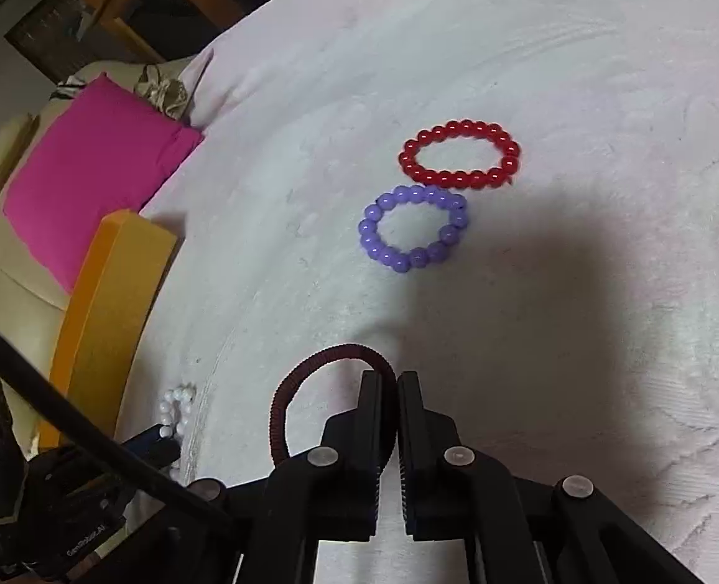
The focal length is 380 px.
- shallower of the spot at pixel x=443, y=574 and the spot at pixel x=642, y=49: the spot at pixel x=443, y=574
- farther object (the spot at pixel x=682, y=346 | the spot at pixel x=508, y=304): the spot at pixel x=508, y=304
- depth order the spot at pixel x=171, y=449 vs the spot at pixel x=658, y=181 - farther: the spot at pixel x=171, y=449
- 3D dist the spot at pixel x=508, y=304 to the spot at pixel x=642, y=49: 0.20 m
- the spot at pixel x=443, y=47 z-depth: 0.27 m
- the spot at pixel x=682, y=346 to the spot at pixel x=171, y=449 dist: 0.28 m
